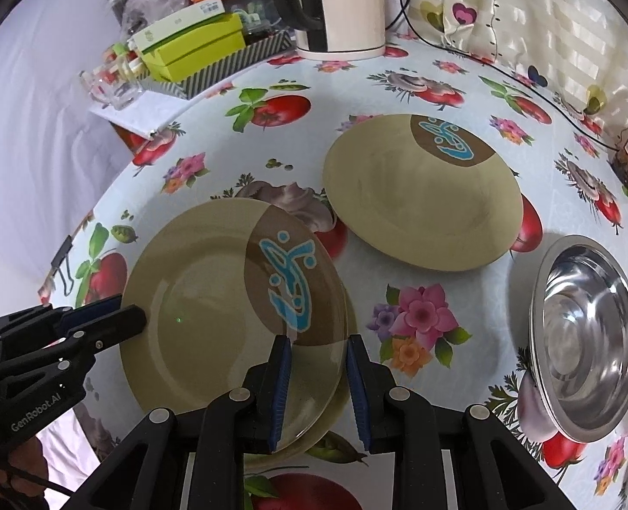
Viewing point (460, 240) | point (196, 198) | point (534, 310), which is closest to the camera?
point (534, 310)

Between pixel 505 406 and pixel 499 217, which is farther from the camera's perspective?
pixel 499 217

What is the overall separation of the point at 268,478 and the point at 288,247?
132 millimetres

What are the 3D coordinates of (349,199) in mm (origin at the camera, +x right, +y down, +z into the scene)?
(23, -36, 169)

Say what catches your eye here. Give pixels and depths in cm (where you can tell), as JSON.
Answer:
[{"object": "steel bowl", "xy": [589, 348]}, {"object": "beige plate", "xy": [211, 318], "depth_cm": 14.3}]

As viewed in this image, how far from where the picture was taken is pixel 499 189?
15.9 centimetres

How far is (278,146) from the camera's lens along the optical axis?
0.227 meters

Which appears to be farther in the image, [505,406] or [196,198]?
[196,198]

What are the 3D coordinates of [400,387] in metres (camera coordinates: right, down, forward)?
(0.028, 0.042, 0.075)

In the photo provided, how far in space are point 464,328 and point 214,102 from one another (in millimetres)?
371

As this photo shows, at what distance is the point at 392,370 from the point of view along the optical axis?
0.131 m

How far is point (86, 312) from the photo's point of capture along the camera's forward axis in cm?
12.3

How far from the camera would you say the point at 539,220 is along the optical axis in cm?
15.9

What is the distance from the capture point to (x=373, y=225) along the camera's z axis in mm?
158

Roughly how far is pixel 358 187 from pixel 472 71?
0.348 meters

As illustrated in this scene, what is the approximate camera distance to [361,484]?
10.2 cm

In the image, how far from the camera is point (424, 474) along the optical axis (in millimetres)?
41

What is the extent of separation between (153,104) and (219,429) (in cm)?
51.8
